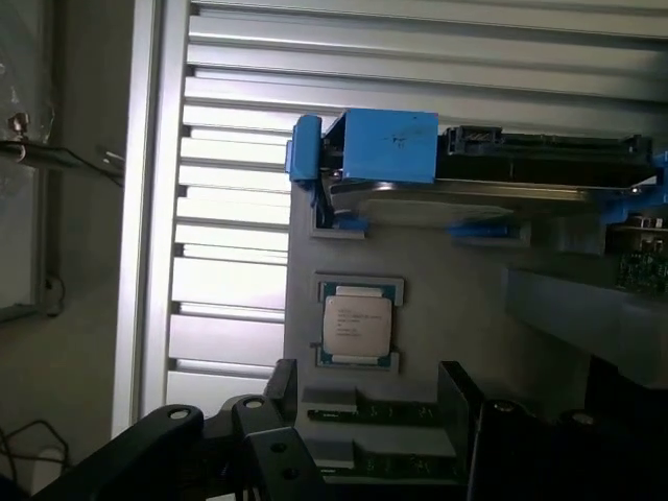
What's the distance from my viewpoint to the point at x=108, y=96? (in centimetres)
106.6

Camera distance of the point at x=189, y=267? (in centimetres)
27.9

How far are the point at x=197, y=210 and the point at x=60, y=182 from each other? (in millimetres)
1067

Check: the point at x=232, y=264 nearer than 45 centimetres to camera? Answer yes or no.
Yes

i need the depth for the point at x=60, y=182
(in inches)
43.5

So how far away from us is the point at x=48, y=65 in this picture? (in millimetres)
1001

